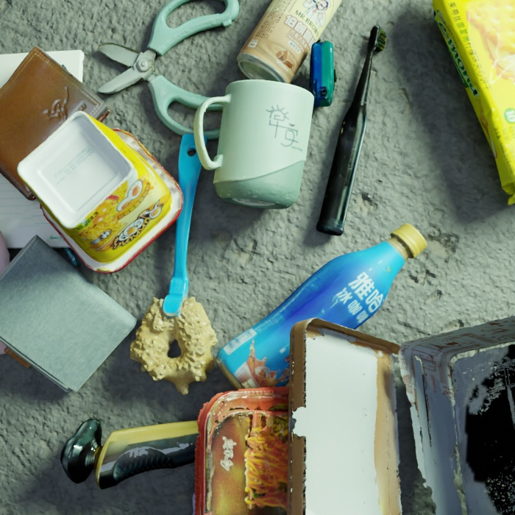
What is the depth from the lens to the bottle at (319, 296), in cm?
62.4
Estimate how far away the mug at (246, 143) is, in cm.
63.1
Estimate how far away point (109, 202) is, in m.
0.542
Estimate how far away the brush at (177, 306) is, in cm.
65.3
